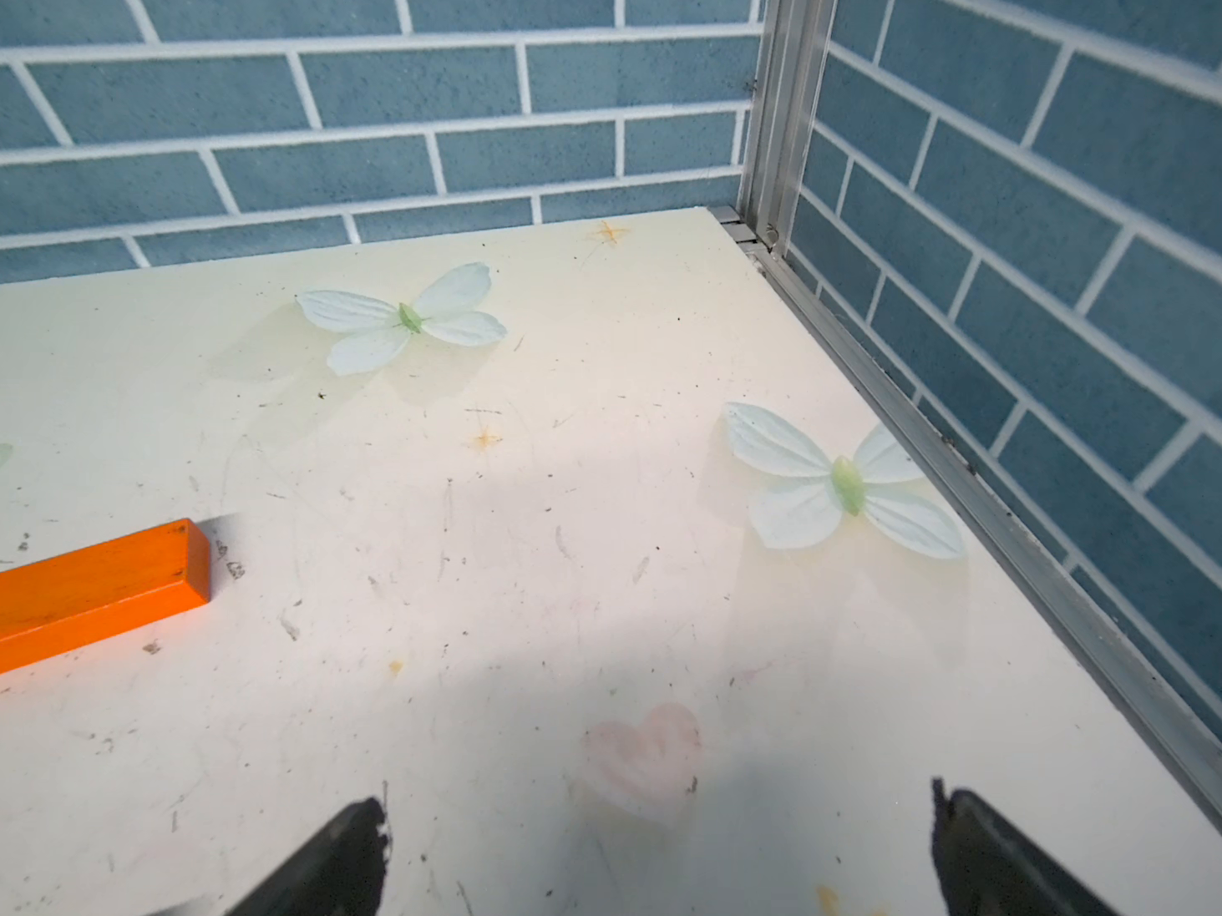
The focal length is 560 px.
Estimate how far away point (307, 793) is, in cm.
15.7
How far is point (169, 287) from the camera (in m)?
0.32
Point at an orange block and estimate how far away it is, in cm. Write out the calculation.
Position in the image: (133, 564)
Edges: (6, 571), (32, 661)
Apparent size = sqrt((32 - 6)**2 + (661 - 571)**2) = 94 px
Physical size ~ 3.1 cm
Distance from the camera = focal length * physical size / apparent size = 560 * 3.1 / 94 = 18.5 cm
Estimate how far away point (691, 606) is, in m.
0.20
